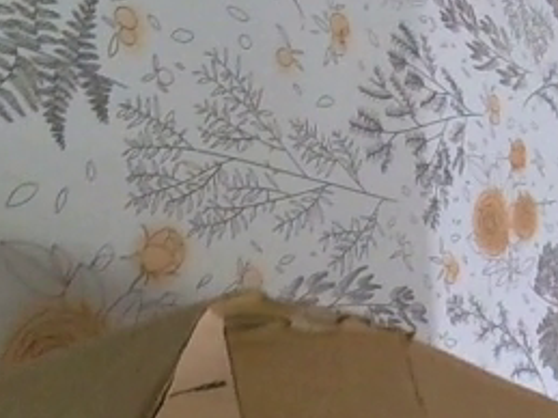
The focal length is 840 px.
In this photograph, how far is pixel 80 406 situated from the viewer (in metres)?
0.151

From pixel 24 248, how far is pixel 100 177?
0.122 ft

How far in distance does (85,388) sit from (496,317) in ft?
1.198

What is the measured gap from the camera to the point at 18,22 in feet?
0.941

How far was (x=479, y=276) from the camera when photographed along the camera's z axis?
1.541ft

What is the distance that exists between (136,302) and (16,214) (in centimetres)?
5.3

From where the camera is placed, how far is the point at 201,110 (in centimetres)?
33.6

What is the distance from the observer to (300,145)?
37.4cm

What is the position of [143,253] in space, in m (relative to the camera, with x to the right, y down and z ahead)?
(-0.047, 0.016, 0.311)

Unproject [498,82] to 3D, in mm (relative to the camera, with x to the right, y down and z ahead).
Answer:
(133, -76, 502)

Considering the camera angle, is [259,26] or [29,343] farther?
[259,26]

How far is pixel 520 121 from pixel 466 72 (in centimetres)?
6.4

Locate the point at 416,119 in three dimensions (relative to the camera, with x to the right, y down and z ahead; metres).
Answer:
(0.072, -0.046, 0.438)

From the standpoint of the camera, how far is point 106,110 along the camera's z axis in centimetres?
30.6

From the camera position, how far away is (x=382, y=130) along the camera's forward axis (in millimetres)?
417

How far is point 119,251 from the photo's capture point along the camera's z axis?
0.304m

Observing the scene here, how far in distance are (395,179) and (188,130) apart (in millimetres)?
130

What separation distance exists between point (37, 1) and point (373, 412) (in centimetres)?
19.8

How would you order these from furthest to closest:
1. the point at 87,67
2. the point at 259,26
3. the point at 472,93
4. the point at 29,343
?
the point at 472,93
the point at 259,26
the point at 87,67
the point at 29,343

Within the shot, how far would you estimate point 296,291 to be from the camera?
363 millimetres

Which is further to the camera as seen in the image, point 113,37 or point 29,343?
point 113,37

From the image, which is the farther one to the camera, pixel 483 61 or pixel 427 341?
pixel 483 61

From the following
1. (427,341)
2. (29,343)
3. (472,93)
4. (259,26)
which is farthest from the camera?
(472,93)
